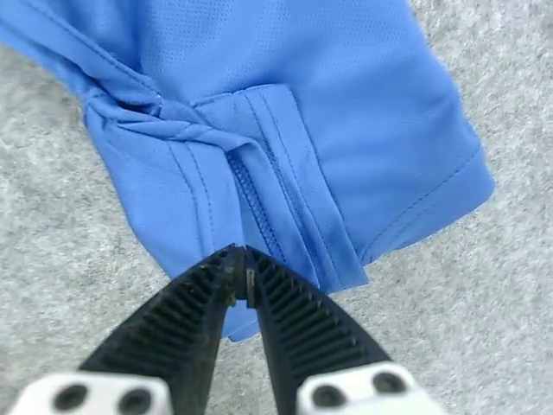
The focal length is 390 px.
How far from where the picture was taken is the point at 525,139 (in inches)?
8.25

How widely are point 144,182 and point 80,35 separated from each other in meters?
0.054

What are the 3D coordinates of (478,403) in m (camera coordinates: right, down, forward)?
(0.142, 0.139, 0.270)

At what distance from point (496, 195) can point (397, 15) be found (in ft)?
0.393

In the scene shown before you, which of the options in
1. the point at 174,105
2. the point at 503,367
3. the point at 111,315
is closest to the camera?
the point at 174,105

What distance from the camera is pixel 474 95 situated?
19.4 cm

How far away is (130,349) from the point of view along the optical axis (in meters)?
0.086

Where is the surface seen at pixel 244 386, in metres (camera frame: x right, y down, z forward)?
(-0.015, 0.103, 0.220)

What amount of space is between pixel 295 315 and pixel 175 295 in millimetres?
32

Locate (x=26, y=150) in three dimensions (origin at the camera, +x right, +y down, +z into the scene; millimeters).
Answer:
(-98, -21, 157)

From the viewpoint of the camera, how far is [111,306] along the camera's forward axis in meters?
0.187

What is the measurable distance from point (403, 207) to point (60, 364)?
17.9 centimetres

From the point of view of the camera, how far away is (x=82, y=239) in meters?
0.174

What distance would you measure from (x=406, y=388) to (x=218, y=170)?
0.338 feet

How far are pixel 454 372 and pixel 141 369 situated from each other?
238 mm

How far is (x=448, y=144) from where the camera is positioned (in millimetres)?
174

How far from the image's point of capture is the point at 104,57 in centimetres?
14.0

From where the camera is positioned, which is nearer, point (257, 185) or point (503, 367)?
point (257, 185)

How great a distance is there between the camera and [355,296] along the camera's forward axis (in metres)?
0.217

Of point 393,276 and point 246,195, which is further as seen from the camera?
point 393,276

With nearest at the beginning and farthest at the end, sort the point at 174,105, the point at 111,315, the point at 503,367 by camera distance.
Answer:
the point at 174,105, the point at 111,315, the point at 503,367

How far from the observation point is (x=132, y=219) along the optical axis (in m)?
0.152

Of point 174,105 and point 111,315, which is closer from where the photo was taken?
point 174,105
